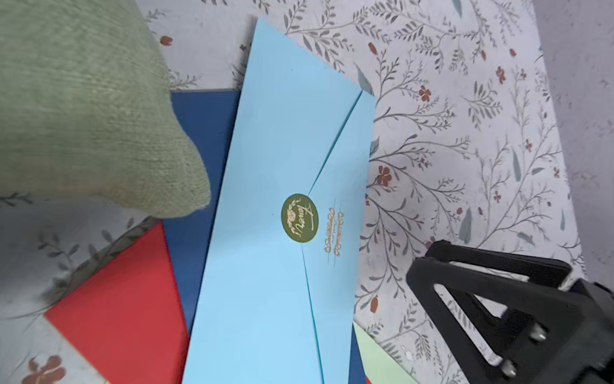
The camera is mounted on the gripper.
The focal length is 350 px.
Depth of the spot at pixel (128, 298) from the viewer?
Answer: 17.3 cm
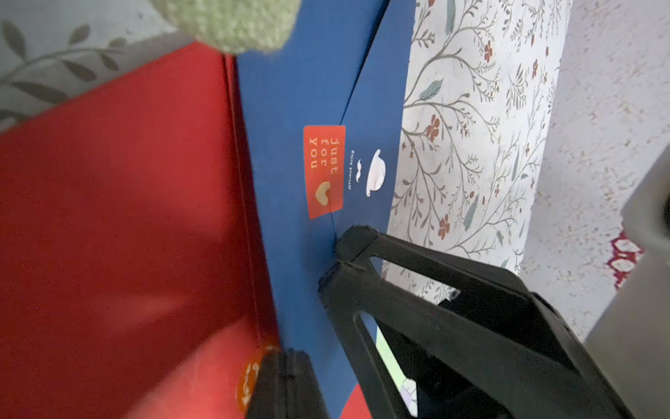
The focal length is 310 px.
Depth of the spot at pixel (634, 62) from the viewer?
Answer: 41.4 cm
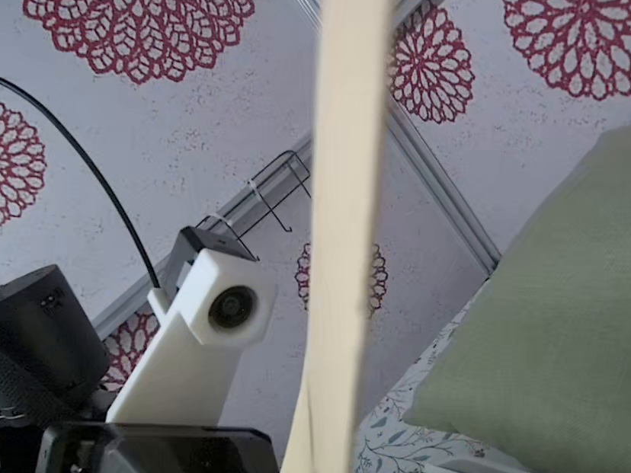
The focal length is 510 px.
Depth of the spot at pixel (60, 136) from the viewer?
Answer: 77.1 cm
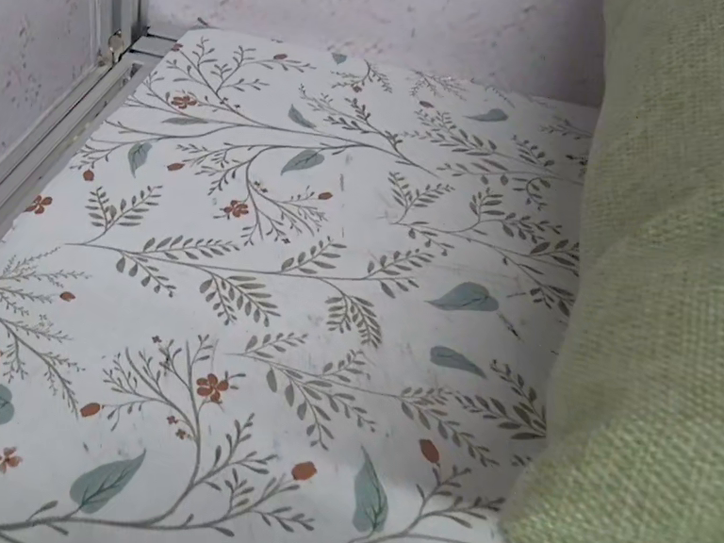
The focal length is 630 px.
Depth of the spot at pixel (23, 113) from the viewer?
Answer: 40.2 cm
